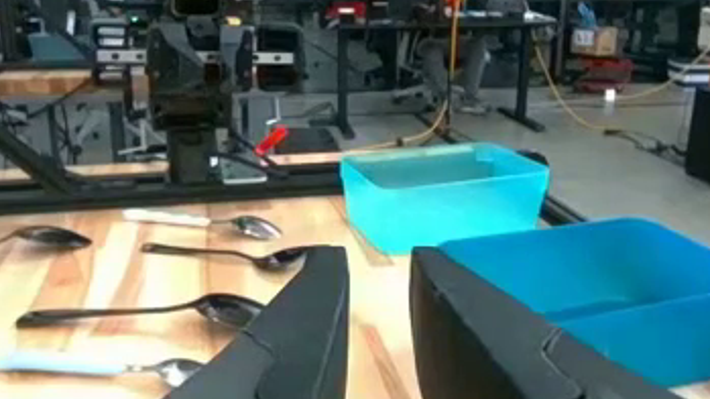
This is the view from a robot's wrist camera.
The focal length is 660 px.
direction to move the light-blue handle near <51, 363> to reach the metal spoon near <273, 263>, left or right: right
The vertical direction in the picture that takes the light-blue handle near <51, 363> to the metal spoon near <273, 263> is up.
